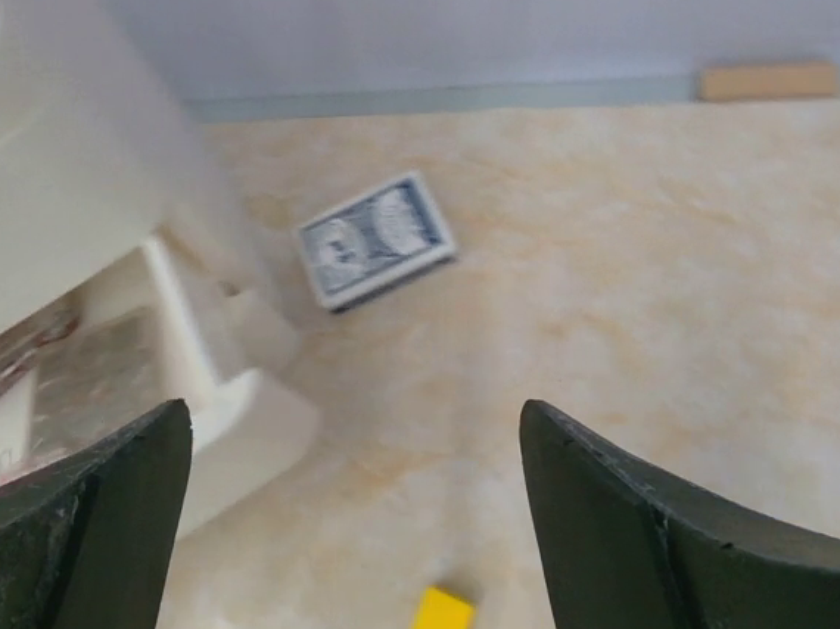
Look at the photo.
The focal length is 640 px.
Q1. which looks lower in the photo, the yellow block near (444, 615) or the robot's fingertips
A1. the yellow block near (444, 615)

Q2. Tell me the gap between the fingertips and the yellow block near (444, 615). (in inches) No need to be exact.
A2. 8in

